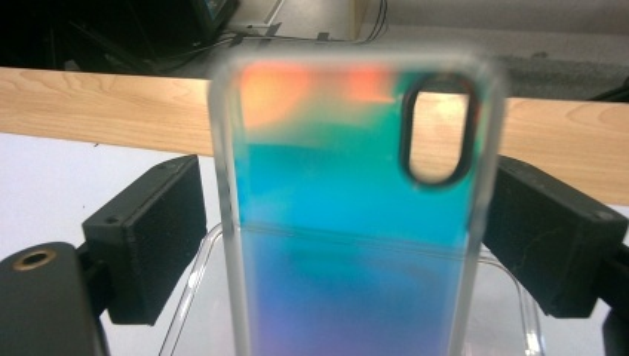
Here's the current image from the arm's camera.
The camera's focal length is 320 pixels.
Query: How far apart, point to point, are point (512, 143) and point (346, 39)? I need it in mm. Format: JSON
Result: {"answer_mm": 1459}
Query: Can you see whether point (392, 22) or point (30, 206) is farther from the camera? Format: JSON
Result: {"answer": "point (392, 22)"}
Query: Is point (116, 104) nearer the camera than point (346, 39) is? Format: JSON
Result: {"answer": true}
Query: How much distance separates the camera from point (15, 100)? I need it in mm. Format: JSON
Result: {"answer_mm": 330}
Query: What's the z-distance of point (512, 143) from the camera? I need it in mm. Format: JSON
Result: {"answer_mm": 232}
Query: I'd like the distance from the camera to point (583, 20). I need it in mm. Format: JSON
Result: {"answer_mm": 1318}
